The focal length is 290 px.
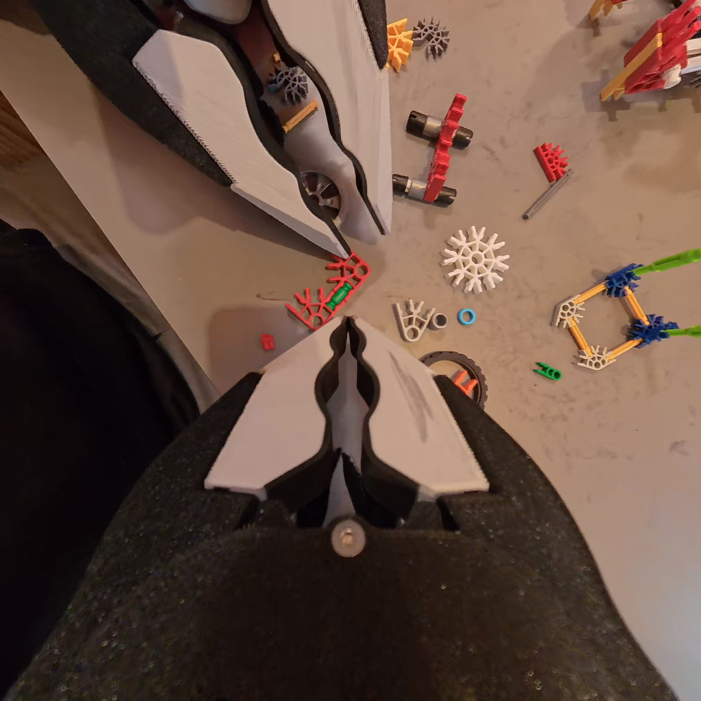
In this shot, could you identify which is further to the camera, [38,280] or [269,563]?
[38,280]

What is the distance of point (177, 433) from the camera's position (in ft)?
0.753

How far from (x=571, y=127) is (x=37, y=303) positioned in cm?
34.3

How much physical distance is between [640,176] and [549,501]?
0.229 m

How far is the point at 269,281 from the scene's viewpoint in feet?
0.550

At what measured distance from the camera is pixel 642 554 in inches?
6.69

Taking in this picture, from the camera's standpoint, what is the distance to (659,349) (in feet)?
0.580

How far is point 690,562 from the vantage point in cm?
17.1

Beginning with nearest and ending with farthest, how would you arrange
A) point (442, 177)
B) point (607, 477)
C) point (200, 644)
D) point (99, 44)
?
point (200, 644), point (99, 44), point (442, 177), point (607, 477)

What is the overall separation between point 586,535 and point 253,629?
0.683 feet

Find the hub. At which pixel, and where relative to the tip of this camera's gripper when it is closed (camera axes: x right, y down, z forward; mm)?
(322, 193), offset (-16, -74, 15)

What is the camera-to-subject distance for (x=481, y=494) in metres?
0.063

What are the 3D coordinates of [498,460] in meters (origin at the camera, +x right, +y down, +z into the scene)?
(0.035, 0.026, 0.069)

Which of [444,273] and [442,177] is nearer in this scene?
[442,177]

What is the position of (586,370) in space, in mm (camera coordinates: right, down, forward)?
(140, 12, 174)

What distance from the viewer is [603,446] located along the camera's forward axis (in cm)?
17.2

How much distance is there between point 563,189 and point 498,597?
0.219 meters

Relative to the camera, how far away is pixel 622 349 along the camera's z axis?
172 millimetres
